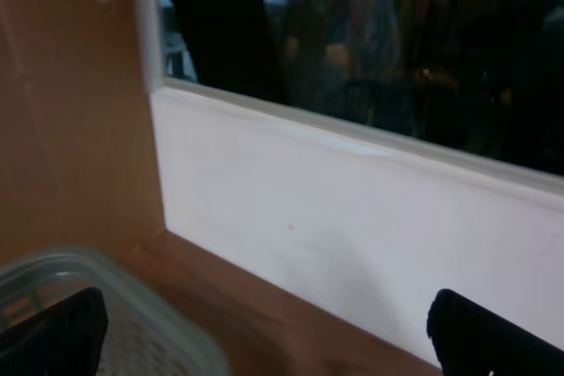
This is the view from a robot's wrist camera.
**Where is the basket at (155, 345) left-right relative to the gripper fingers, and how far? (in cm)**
left 11.4

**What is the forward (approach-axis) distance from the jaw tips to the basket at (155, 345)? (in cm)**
17.2

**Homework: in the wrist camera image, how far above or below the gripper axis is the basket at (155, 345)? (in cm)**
down 22.8

